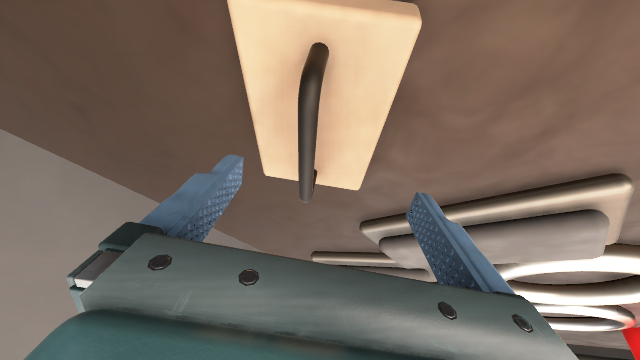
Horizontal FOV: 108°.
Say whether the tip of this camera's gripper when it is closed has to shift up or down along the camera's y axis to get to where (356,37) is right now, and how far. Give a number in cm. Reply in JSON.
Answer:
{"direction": "up", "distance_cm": 7.2}

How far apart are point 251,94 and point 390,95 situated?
8.3cm

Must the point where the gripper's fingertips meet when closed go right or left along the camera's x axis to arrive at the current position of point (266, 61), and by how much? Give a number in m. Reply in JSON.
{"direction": "left", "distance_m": 0.035}

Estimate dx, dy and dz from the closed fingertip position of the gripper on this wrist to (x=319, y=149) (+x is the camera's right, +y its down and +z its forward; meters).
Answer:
(-0.006, -0.028, 0.024)

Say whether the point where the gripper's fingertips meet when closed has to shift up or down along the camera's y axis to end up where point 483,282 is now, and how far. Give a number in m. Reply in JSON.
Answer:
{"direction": "down", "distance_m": 0.034}

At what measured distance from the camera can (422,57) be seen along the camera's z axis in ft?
0.458

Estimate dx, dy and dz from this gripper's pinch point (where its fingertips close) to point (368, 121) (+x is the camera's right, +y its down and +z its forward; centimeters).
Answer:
(2.5, -4.2, -0.4)

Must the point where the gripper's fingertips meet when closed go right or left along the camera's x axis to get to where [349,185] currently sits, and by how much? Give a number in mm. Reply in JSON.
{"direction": "right", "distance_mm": 20}

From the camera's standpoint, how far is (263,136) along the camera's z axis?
17.4 centimetres

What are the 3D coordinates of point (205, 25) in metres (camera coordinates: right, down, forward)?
(-0.070, -0.094, 0.143)

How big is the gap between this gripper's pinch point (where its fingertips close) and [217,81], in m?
0.115

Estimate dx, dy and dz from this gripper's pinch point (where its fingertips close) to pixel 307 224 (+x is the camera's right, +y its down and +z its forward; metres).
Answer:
(-0.025, 0.062, 0.203)

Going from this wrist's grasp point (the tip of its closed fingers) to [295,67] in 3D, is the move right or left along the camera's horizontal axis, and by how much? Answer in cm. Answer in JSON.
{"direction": "left", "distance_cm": 1.9}

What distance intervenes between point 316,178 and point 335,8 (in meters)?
0.128

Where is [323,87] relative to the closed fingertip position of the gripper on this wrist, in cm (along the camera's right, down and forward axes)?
(-0.4, -5.8, -1.8)

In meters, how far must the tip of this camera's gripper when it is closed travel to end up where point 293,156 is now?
0.050

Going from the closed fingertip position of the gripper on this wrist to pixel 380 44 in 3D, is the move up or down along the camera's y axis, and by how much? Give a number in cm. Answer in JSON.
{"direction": "up", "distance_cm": 6.9}

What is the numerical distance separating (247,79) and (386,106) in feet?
0.272

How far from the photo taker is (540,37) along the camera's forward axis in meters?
0.123

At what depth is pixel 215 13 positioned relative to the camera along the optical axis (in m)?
0.137
